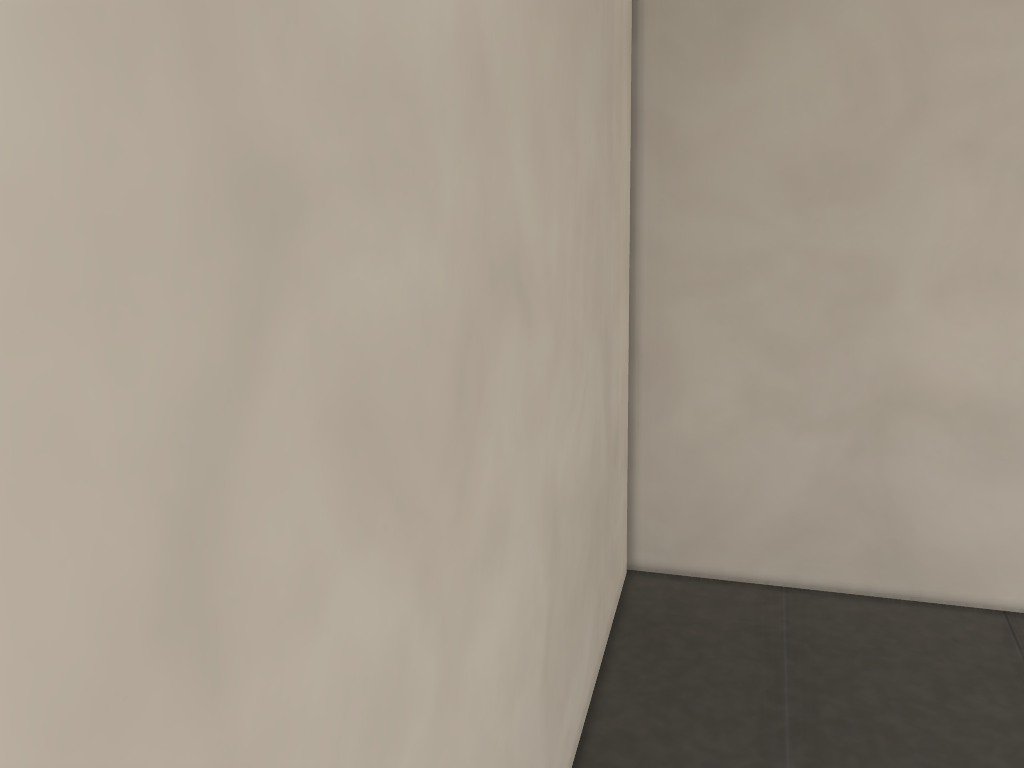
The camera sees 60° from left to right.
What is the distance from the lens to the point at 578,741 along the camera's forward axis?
211.0cm

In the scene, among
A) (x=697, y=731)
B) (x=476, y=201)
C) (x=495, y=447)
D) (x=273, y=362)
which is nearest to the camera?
(x=273, y=362)

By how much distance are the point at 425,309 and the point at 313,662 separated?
39.1cm

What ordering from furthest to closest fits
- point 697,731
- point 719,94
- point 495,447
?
1. point 719,94
2. point 697,731
3. point 495,447

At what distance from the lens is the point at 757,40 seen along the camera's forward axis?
2242 mm

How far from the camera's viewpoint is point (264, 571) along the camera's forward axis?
2.216 feet

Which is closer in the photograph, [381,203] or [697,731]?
[381,203]

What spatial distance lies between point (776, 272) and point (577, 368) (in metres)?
0.862

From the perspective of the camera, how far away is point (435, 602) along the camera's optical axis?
3.478 feet

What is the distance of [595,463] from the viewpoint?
2.124 meters

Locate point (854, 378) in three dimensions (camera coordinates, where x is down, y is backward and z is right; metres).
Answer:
(-0.015, -2.453, 0.942)

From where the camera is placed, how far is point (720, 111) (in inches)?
91.30

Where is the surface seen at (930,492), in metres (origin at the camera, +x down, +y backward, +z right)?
(0.304, -2.501, 1.174)

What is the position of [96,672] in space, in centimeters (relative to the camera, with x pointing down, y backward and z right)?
(16.3, -50.4, -23.5)

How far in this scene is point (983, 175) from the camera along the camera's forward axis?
2207mm

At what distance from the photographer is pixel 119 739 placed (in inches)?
20.71

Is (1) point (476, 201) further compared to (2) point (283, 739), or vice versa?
(1) point (476, 201)

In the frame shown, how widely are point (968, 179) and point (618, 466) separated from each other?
1154 mm

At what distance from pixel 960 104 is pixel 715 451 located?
1.107 meters

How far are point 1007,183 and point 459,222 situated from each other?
173.9 cm

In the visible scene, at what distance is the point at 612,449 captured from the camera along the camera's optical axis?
2.378m

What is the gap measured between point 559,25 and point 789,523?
1694 millimetres

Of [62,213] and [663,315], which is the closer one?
[62,213]
